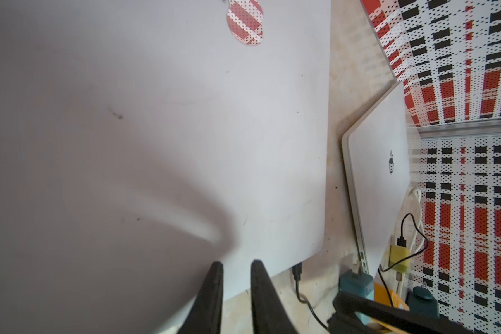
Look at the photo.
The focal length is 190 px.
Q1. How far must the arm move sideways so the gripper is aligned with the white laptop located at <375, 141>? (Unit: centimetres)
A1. right 20.0 cm

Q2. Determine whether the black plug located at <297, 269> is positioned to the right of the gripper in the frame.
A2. yes

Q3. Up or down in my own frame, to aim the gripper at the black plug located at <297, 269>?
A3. down

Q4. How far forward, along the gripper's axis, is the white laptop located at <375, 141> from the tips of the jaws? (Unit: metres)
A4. 0.190 m

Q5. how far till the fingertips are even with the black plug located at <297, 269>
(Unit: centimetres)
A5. 4.2 cm

